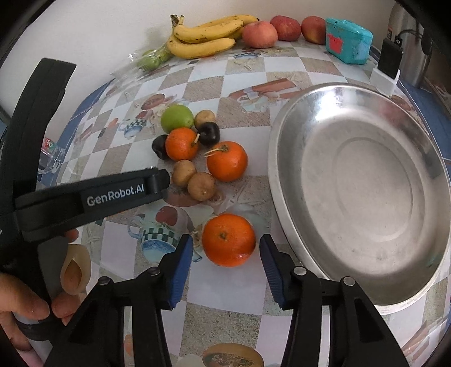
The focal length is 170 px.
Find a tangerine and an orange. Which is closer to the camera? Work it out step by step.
Tangerine: at (227, 158), depth ≈ 13.9 cm
Orange: at (227, 236), depth ≈ 11.3 cm
Depths: 11.3 < 13.9
Closer: orange
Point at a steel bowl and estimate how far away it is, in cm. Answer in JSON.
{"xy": [359, 181], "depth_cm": 12.9}
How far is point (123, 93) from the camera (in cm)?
31.6
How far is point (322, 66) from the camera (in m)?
0.197
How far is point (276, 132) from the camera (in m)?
0.132
